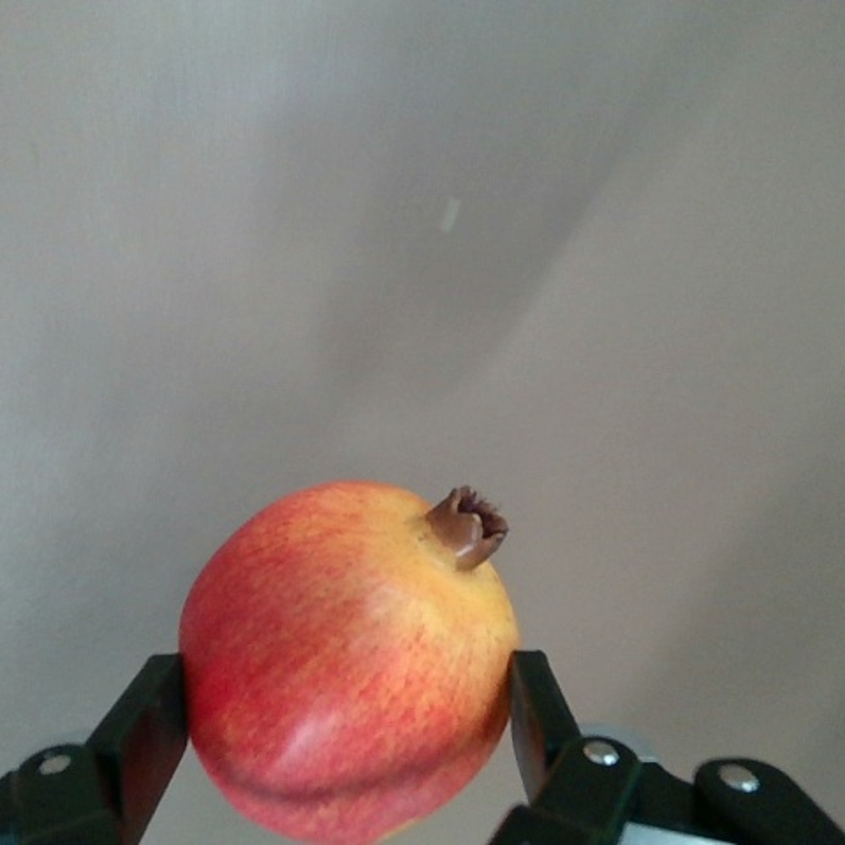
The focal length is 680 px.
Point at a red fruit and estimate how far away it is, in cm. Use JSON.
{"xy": [349, 638], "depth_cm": 13.1}
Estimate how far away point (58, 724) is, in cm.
31.1
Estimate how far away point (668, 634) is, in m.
0.383
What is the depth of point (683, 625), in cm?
38.4
